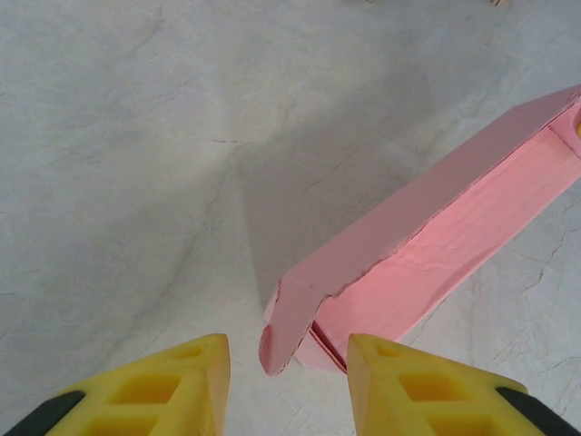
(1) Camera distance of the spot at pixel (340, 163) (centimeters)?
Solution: 27.0 centimeters.
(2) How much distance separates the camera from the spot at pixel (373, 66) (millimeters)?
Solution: 307 millimeters.
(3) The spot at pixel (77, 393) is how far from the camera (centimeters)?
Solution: 6.3 centimeters.
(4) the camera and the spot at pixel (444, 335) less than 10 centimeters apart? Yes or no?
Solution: No.
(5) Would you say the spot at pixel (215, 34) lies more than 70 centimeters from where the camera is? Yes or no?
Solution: No.
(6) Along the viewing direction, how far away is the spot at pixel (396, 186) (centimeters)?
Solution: 27.0 centimeters.
